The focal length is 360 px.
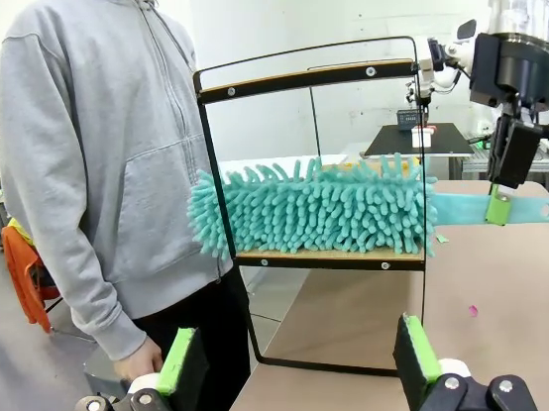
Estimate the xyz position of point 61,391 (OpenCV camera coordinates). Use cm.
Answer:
(-106.5, 91.7, 139.9)

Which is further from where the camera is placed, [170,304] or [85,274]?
[170,304]

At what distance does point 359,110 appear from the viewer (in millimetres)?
3370

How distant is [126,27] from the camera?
514 millimetres

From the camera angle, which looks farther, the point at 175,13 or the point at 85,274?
the point at 175,13

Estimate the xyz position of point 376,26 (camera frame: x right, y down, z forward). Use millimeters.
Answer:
(1007, -1794, 3184)

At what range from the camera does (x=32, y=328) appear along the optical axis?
193.6cm

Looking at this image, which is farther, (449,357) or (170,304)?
(170,304)

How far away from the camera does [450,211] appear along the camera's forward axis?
32.9 cm

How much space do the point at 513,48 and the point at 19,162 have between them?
0.59 meters

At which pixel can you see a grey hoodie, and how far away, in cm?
(93, 138), 47.6 cm

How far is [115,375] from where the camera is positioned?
3.356 feet

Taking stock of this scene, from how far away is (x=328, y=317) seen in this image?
20.15 inches

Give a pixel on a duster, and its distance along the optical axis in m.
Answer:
(320,210), 0.356 m

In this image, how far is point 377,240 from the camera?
1.130ft

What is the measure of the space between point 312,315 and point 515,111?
15.53 inches

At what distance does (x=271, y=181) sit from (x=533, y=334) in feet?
1.33

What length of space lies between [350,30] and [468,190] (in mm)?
2936

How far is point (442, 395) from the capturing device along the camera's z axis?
8.0cm
